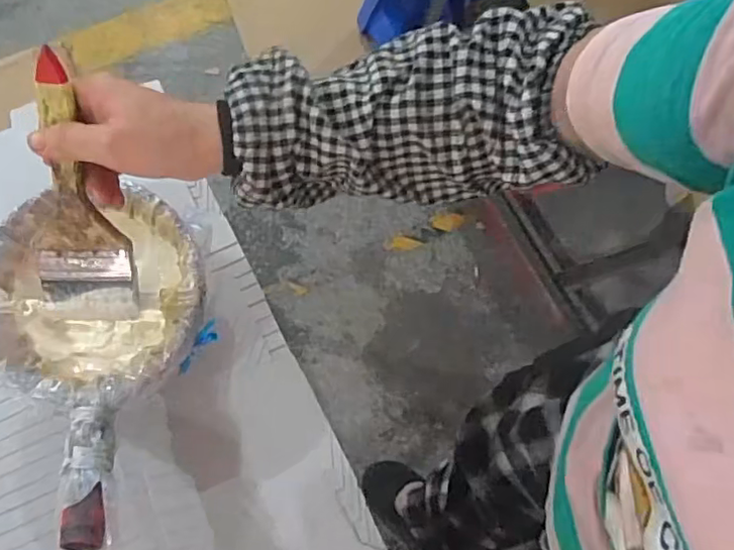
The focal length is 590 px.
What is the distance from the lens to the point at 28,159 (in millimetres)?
586

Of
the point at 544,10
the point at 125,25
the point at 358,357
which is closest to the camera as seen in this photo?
the point at 544,10

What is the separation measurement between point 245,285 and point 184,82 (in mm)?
1039

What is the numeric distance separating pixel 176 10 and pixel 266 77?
4.240 ft

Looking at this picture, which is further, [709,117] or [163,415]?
[163,415]

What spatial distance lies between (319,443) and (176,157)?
29.8cm

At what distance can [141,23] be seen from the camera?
137.7 cm

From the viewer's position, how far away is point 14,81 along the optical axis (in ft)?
1.969

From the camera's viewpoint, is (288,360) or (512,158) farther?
(288,360)

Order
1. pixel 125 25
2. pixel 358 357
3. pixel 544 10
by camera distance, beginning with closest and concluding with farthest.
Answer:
pixel 544 10 < pixel 358 357 < pixel 125 25

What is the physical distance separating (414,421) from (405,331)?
18.7cm

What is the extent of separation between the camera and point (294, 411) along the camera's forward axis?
0.544 metres

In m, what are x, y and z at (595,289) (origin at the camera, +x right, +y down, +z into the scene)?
(0.396, 0.026, 1.188)

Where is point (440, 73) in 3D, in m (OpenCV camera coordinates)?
(0.040, -0.121, 0.374)

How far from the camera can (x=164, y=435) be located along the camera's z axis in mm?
502

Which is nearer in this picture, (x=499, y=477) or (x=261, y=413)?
(x=261, y=413)

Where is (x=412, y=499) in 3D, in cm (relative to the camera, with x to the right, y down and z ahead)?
(7.0, 39.8, 108.7)

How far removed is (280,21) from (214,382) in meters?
1.578

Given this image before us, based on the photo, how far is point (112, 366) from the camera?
47.4cm

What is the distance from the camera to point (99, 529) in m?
0.373

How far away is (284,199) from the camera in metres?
0.385

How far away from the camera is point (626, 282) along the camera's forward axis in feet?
3.875

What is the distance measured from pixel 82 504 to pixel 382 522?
2.724 feet
